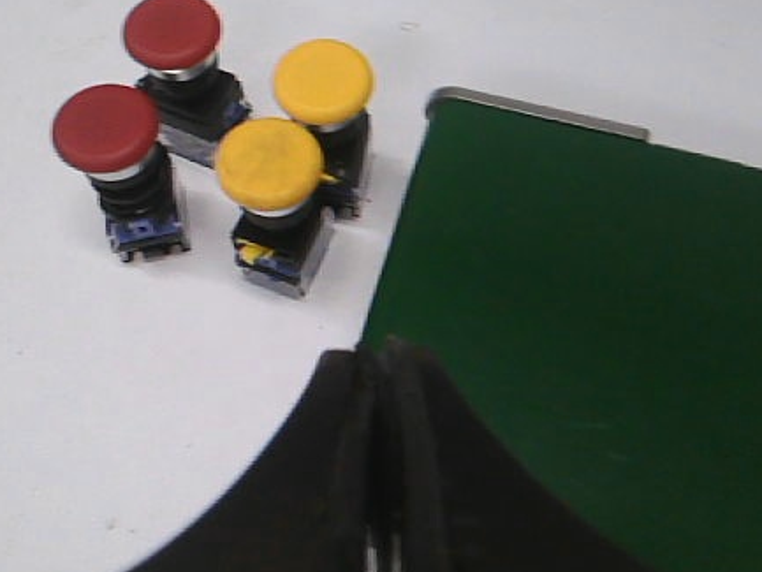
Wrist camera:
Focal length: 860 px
(1) Range to the yellow button at (324, 80)? Tell me briefly.
Solution: The yellow button at (324, 80) sits 318 millimeters from the camera.
(2) How far should the jaws open to grab the yellow button at (324, 80)? Answer in a sentence.
Solution: A gripper closing on the yellow button at (324, 80) needs an opening of about 36 millimeters.
(3) Give me the depth of the red button at (171, 30). Answer in a sentence.
Solution: The camera is separated from the red button at (171, 30) by 331 millimeters.
(4) What's the straight distance from the yellow button at (324, 80) over to the red button at (171, 30)? Answer in a sentence.
Solution: The red button at (171, 30) lies at a distance from the yellow button at (324, 80) of about 64 millimeters.
